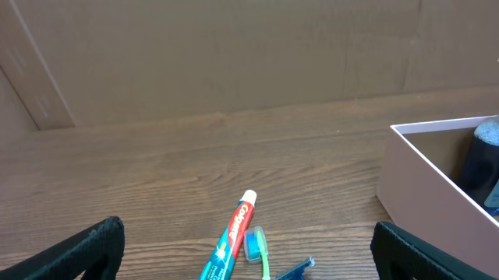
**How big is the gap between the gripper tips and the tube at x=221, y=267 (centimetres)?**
17.9 centimetres

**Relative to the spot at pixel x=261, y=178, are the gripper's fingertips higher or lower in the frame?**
Lower

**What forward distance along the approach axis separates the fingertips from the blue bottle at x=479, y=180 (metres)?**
0.155 metres

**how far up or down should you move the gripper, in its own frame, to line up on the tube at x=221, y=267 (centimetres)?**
14.9 centimetres down

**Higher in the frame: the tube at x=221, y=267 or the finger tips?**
The finger tips

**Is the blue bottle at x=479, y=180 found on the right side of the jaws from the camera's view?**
Yes

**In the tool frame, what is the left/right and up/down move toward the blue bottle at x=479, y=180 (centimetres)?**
24.7 centimetres to the right, 8.5 centimetres down

